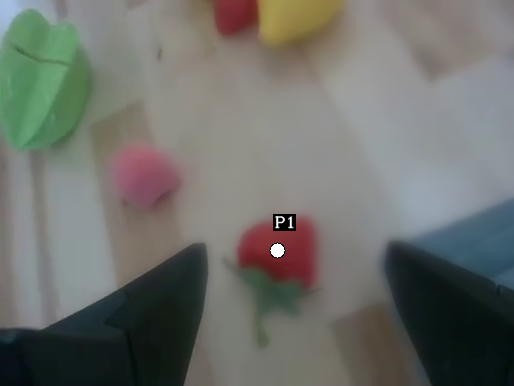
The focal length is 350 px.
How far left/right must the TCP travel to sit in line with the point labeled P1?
0.6 centimeters left.
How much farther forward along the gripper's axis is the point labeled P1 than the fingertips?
1.7 centimeters.
